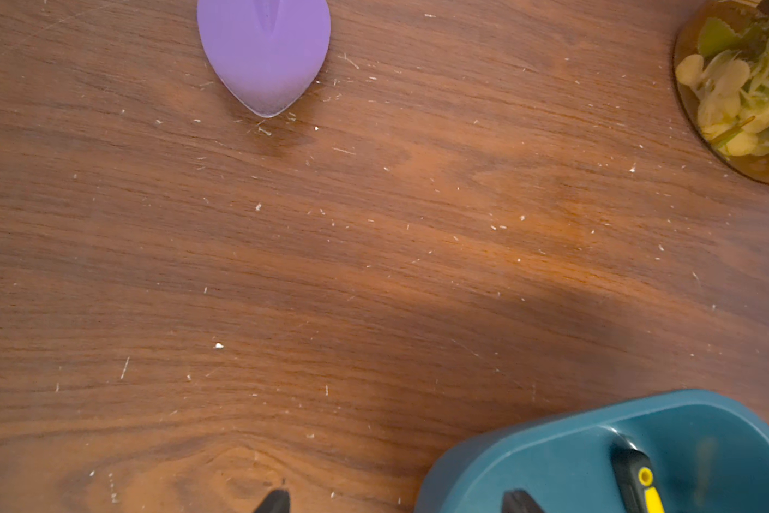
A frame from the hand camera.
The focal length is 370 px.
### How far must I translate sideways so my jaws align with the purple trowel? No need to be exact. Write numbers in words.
Seventy-five millimetres left.

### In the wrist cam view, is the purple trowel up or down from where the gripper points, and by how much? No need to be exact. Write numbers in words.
One hundred twenty-five millimetres up.

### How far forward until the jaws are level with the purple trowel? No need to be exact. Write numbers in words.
One hundred ninety-six millimetres.

